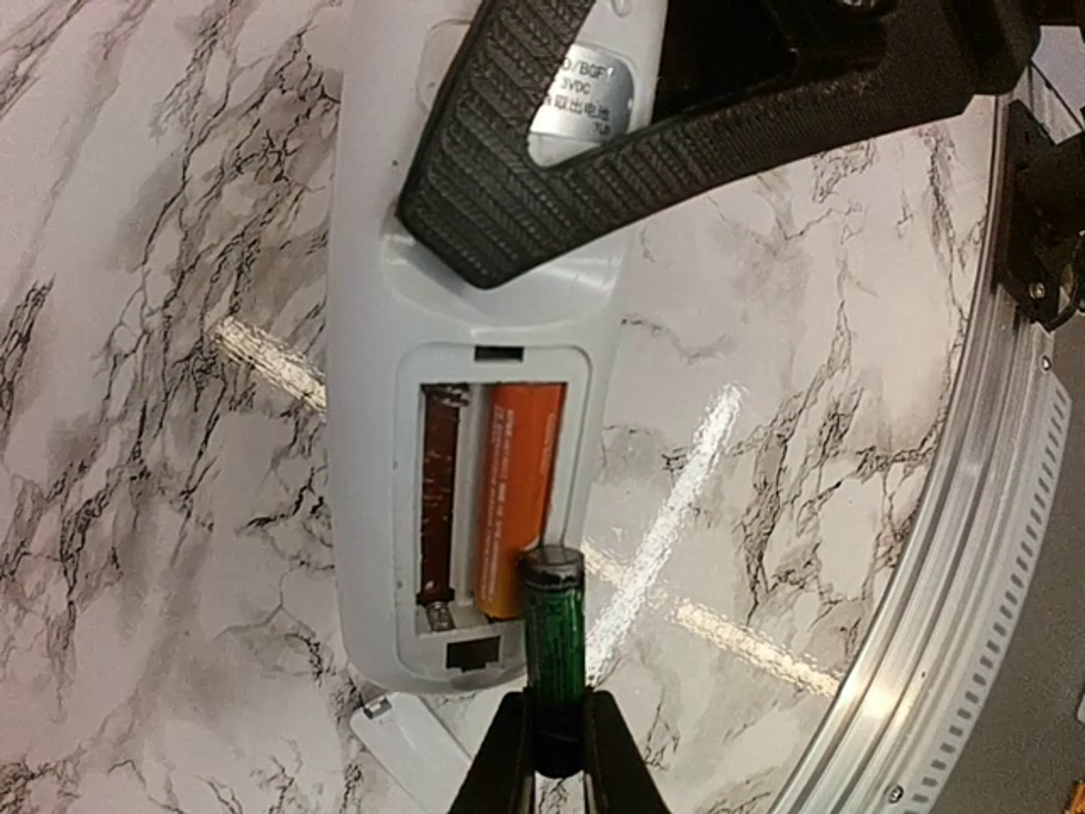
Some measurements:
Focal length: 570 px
Query: Rotating the picture 90 degrees counterclockwise, which would sit farther left, the orange battery at column 526, row 411 or the green-black battery at column 551, row 568?
Result: The orange battery.
Query: If this photo were flipped upside down, would the green-black battery at column 551, row 568 appear above the orange battery at column 526, row 411?
Result: Yes.
